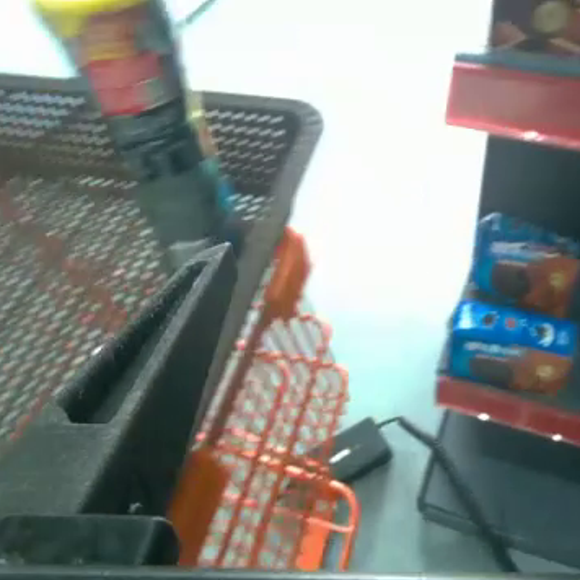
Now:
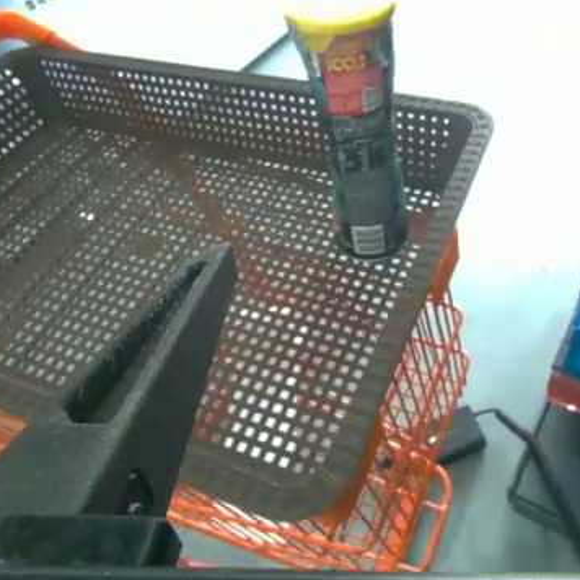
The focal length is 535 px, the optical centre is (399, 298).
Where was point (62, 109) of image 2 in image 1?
out of view
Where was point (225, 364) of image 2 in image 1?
hidden
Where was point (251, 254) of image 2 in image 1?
[68, 285]
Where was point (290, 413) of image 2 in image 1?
hidden
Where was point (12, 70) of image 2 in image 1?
out of view
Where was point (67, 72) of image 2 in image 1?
out of view
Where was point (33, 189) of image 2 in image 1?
out of view
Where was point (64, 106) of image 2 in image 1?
out of view
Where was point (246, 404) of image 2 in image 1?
hidden
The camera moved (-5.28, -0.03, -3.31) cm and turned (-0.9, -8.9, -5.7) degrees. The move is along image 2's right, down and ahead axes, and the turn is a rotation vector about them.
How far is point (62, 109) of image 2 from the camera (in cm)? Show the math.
In image 1: out of view, so can't triangulate
Depth by eye ≈ 57.2 cm
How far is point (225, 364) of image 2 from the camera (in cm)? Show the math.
In image 1: hidden, so can't triangulate
Depth by eye ≈ 40.4 cm
